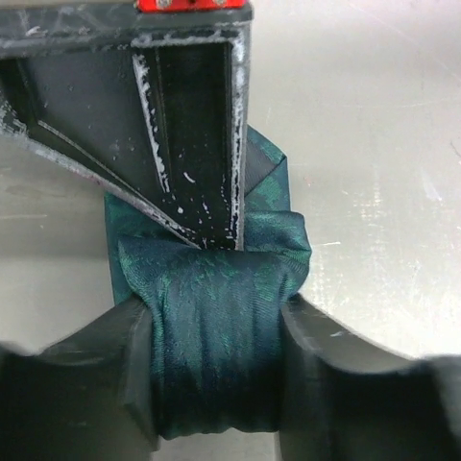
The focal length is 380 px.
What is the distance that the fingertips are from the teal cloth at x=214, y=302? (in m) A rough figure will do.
0.05
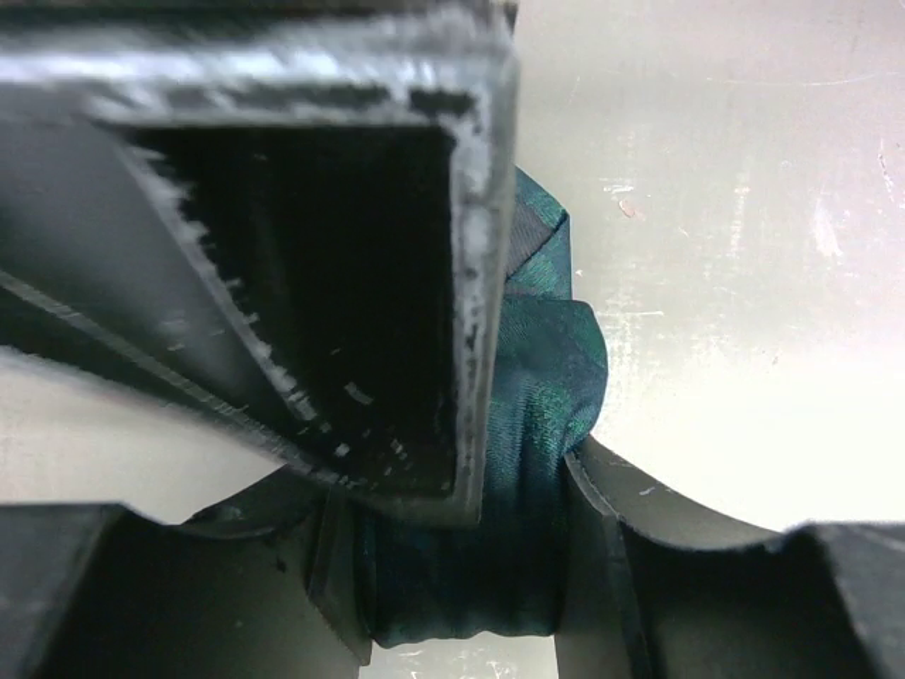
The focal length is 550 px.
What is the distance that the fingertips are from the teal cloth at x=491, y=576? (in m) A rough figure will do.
0.05
